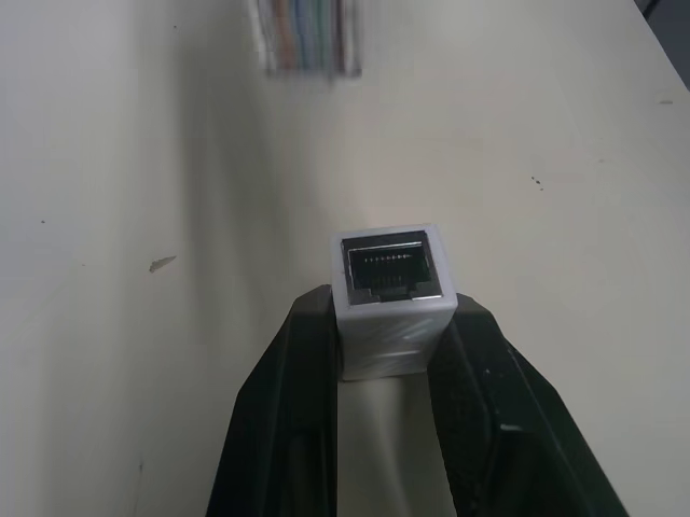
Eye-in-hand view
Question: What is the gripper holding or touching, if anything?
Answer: The gripper has a small white block with a socket in it between its black fingers.

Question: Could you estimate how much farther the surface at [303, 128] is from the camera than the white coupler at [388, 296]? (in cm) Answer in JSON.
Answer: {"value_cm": 5.3}

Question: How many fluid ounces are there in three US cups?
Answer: There are 24 US fluid ounces in three US cups.

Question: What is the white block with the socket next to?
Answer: It is between the two black gripper fingers, above a pale surface.

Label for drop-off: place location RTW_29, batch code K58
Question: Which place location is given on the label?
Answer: RTW_29

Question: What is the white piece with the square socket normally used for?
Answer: It is normally used for connecting network cables.

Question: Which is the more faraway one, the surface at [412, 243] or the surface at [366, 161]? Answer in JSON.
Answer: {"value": "surface at [366, 161]"}

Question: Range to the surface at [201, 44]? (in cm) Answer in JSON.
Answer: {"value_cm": 14.2}

